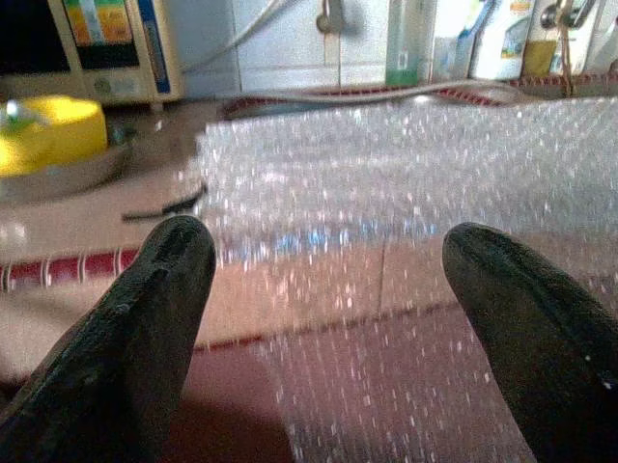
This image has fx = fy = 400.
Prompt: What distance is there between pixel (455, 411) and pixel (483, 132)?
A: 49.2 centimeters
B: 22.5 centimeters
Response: B

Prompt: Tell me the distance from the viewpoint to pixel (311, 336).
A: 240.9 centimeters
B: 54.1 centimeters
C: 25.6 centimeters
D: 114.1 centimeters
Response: C

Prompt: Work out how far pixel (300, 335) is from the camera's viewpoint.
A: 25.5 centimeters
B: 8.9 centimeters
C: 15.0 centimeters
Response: A

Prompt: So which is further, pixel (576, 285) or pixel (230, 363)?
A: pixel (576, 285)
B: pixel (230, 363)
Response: B

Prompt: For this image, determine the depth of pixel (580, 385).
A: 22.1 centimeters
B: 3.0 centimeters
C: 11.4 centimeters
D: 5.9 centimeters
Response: D

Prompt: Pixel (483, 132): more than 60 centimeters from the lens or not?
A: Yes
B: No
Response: B

